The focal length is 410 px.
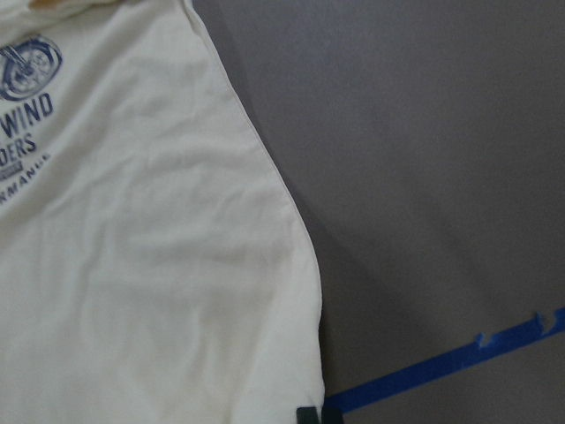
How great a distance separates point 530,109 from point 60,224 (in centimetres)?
28.3

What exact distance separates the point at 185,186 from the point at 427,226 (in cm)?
14.1

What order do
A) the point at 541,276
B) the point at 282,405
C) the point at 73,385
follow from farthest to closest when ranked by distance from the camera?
the point at 73,385 > the point at 541,276 > the point at 282,405

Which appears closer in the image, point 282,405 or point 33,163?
point 282,405

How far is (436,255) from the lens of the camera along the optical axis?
21.6cm

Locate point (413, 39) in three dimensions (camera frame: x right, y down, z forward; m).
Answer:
(0.077, -0.101, 0.241)

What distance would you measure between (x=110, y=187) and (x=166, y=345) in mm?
103

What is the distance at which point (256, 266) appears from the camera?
23.0 centimetres

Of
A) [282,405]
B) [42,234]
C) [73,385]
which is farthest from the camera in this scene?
[42,234]

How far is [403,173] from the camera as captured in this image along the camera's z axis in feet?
0.745

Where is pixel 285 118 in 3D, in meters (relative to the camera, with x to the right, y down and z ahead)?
(0.001, -0.055, 0.246)

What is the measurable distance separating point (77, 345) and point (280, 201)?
0.477 feet

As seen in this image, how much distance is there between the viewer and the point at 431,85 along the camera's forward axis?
234 millimetres

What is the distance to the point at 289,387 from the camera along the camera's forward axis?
0.184m

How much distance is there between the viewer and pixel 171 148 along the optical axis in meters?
0.254

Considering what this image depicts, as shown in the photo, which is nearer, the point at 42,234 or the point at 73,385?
the point at 73,385

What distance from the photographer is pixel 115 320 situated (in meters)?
0.238

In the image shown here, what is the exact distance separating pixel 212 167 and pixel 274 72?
0.231 ft

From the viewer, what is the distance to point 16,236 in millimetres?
259

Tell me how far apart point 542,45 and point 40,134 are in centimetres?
31.0

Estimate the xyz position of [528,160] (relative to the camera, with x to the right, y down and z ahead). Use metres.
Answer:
(0.130, -0.027, 0.217)

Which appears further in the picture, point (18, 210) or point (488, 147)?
point (18, 210)

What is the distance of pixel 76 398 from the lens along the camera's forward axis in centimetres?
23.1
